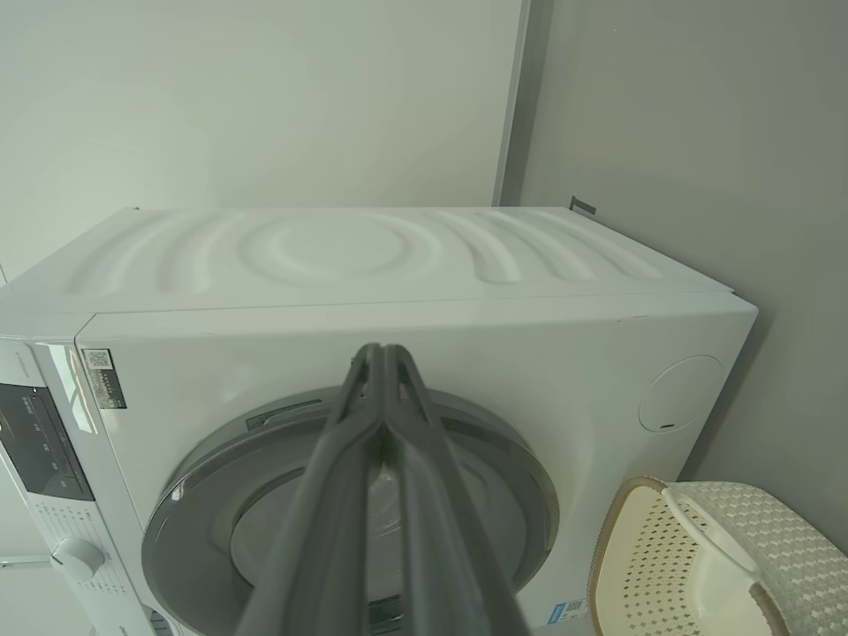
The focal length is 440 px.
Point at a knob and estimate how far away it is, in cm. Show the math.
Location: (75, 557)
Opposite edges: (58, 545), (95, 571)
Size in the image = sqrt((95 - 58)**2 + (571 - 545)**2) = 45 px
Physical size ~ 4.9 cm
Depth = focal length * physical size / size in the image = 440 * 4.9 / 45 = 47.9 cm
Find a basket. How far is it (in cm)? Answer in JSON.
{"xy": [692, 593], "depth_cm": 51.5}
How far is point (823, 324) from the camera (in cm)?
38.5
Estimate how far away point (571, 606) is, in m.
0.629
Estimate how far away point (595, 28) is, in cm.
69.9
